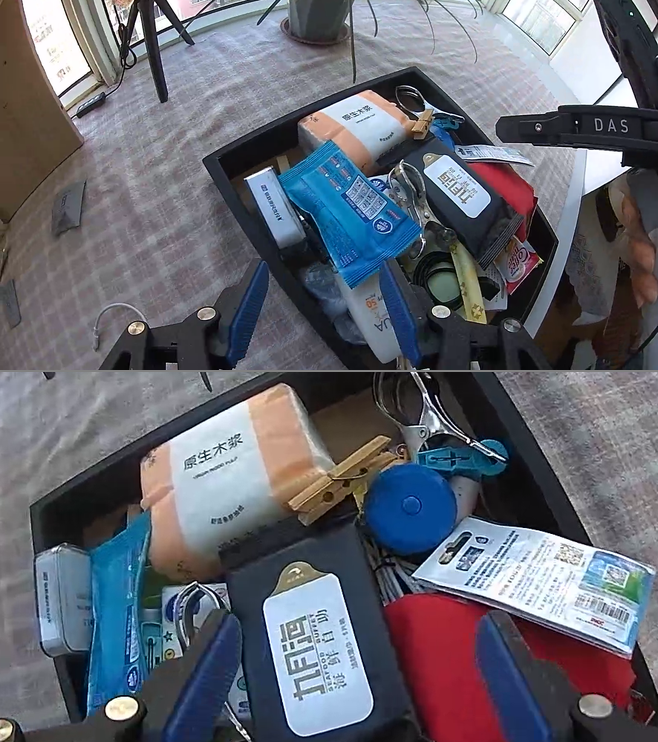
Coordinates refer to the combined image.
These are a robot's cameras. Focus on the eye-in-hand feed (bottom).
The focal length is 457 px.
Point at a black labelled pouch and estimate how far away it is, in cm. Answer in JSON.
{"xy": [326, 657], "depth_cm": 17.8}
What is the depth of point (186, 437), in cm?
25.0
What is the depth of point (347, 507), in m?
0.215
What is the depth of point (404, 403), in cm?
26.8
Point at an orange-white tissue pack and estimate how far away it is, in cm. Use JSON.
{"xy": [230, 464], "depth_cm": 22.8}
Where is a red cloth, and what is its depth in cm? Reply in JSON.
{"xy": [453, 716], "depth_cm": 15.8}
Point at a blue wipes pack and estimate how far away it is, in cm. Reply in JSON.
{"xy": [118, 620], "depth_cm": 21.3}
